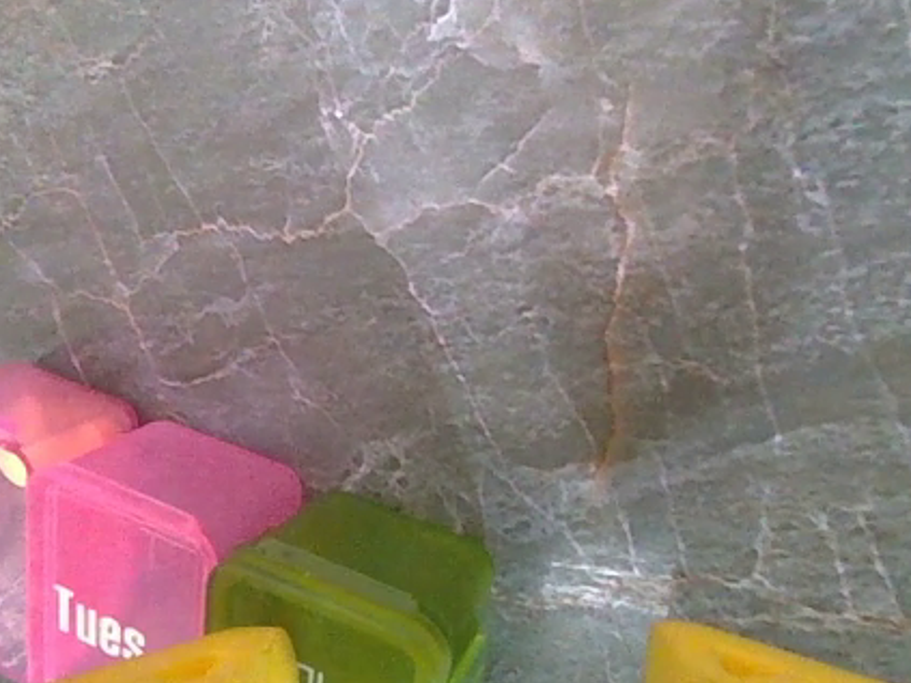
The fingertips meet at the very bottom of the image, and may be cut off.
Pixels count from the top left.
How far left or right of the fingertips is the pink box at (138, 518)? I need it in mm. Close to 39 mm left.
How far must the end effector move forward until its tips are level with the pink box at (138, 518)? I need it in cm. 1.1 cm in the pointing direction.
